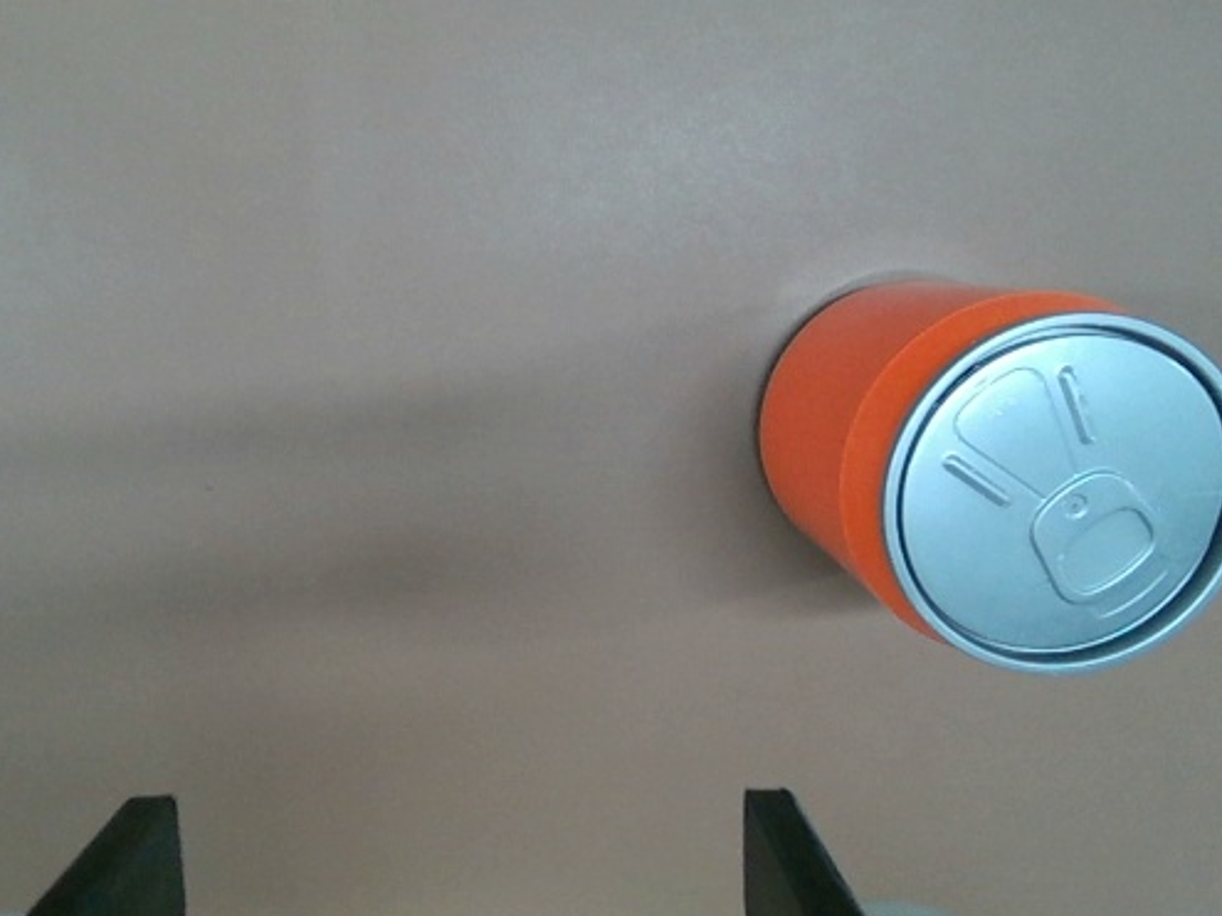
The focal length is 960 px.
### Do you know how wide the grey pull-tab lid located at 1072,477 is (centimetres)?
Probably around 16.4 cm.

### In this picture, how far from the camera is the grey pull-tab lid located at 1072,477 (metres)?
0.422 m or so.

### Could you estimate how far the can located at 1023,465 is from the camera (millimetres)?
That's 421 mm.

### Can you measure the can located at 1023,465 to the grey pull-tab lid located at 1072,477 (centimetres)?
~2.3 cm

